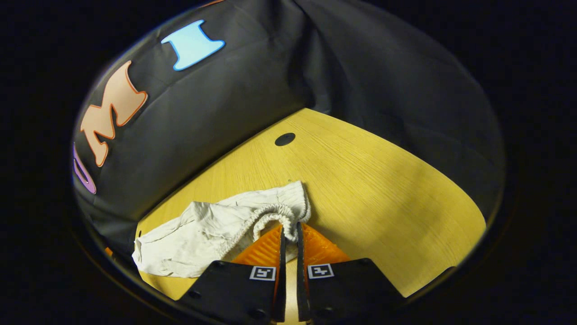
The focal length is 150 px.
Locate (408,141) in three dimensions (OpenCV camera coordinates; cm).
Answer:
(46.7, -11.4, 41.4)

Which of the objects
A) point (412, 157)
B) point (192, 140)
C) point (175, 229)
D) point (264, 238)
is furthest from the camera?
point (192, 140)

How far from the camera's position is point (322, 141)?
0.973 feet

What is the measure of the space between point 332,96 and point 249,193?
49.6 cm

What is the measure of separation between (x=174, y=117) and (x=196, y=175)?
0.241 meters

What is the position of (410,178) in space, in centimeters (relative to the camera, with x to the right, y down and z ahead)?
(17.4, 1.8, 15.1)

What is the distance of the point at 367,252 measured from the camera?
11.4 cm

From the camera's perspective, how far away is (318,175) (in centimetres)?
23.4

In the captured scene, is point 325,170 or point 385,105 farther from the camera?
point 385,105

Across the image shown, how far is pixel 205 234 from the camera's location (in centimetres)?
18.5

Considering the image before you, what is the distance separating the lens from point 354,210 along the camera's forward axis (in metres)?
0.164

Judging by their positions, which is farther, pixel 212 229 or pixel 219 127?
pixel 219 127

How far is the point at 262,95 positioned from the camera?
0.388 meters

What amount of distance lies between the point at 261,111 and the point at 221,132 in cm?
14.5

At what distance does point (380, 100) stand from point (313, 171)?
447mm

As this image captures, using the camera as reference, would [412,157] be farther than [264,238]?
Yes

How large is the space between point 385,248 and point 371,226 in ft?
0.125

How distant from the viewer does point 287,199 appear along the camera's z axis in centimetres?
19.7

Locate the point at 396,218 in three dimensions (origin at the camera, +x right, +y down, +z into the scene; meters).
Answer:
(0.128, 0.070, 0.127)

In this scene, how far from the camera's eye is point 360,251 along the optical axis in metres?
0.119

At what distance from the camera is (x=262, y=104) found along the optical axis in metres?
0.407

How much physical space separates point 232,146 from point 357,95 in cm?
52.6

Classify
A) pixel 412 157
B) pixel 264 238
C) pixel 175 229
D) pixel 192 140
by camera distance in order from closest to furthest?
pixel 264 238 < pixel 412 157 < pixel 175 229 < pixel 192 140
